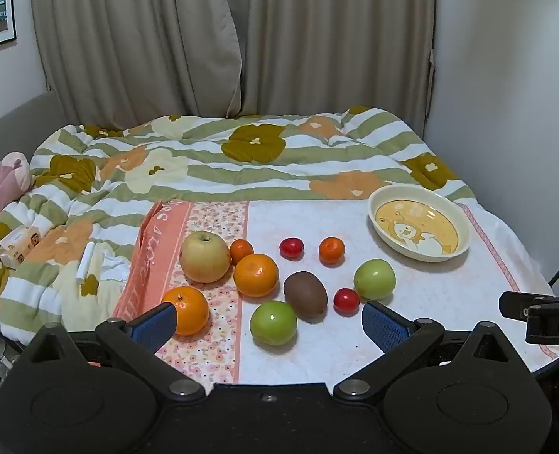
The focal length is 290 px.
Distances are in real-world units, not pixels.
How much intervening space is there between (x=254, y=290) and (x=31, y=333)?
2.170 ft

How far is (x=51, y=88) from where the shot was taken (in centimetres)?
114.2

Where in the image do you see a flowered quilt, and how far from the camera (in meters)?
(235, 156), 1.072 meters

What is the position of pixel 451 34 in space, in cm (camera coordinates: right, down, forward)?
(85.8, -96.0, 99.5)

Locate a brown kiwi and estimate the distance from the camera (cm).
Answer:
(305, 294), 34.4 cm

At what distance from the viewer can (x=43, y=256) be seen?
0.626 m

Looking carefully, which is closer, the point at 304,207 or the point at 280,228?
the point at 280,228

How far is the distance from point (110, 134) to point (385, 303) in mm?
1572

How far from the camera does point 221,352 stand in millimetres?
313

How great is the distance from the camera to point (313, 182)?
0.927 m

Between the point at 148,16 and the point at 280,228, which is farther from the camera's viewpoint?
the point at 148,16

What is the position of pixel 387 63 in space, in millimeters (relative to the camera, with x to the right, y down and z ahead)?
(588, -888, 1293)

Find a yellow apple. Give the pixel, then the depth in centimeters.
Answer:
[205,256], 36.6 centimeters

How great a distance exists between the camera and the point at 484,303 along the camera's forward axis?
35.2 centimetres

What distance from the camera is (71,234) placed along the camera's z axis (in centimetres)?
74.4

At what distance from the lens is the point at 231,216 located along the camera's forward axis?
1.681ft

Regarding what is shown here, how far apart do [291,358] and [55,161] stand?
4.142 feet

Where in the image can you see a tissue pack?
(17, 243)

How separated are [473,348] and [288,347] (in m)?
0.277

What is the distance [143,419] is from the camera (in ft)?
0.146

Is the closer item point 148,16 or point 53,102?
point 148,16
